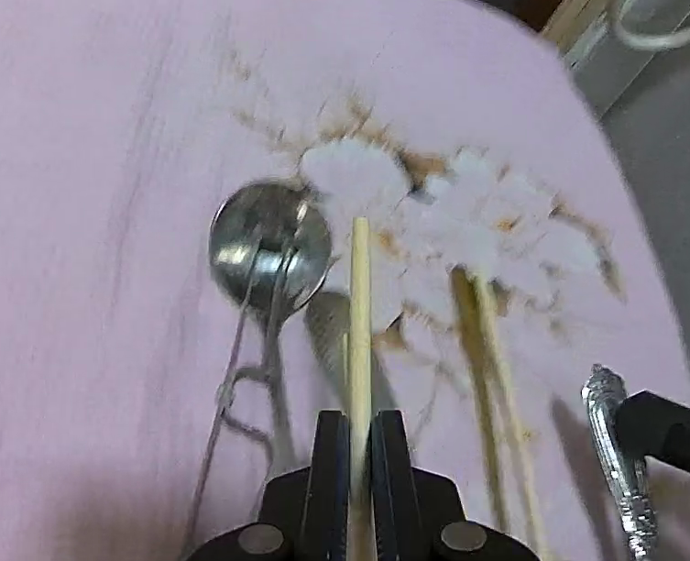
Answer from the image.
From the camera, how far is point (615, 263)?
28.2 centimetres or so.
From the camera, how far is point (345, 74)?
28.1 centimetres or so.
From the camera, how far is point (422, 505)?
8.8 centimetres or so.
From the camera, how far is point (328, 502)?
8.7 centimetres or so.
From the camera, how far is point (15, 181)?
17.4 centimetres or so.
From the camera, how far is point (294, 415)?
16.9 centimetres or so.
